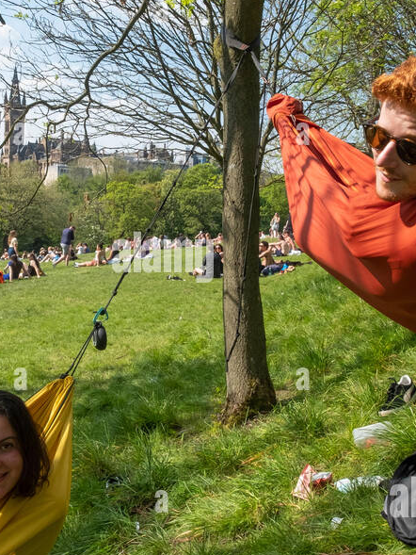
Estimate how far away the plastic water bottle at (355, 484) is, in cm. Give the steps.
Endpoints: (333, 486), (384, 479)
Physical size ≈ 28.8 cm
Size in pixels = sqrt((384 - 333)^2 + (486 - 479)^2) = 51 px
Focal length ≈ 600 px
Depth = focal length * physical size / size in pixels = 600 * 28.8 / 51 = 338.8 cm
